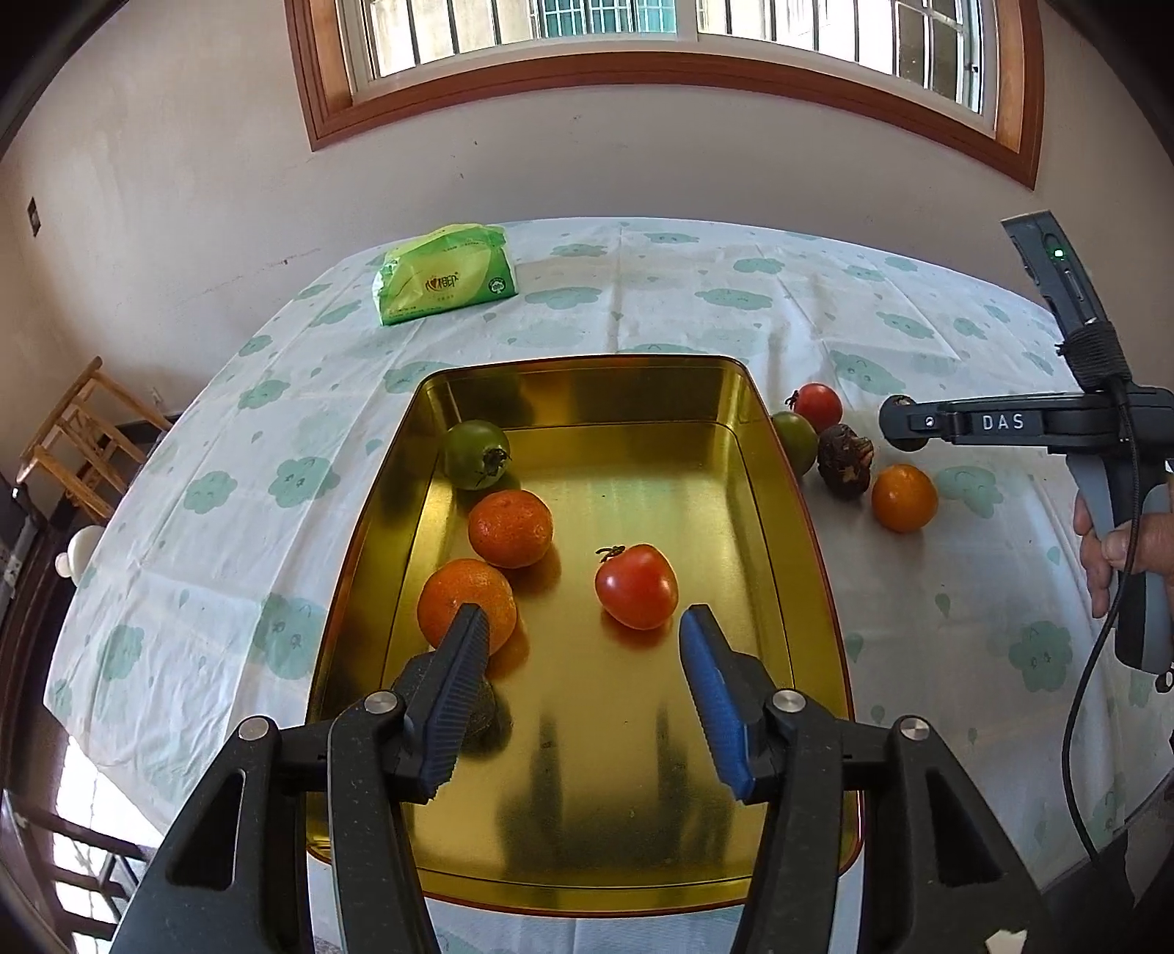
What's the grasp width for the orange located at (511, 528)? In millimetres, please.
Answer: approximately 37 millimetres
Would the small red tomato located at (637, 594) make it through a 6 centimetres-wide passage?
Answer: yes
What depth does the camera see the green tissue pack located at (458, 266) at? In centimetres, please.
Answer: approximately 36.1 centimetres
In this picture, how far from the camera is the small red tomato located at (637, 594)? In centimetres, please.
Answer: approximately 17.0 centimetres
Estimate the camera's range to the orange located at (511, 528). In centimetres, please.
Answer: approximately 18.9 centimetres
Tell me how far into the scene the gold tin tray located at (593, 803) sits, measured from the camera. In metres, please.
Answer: approximately 0.140 metres
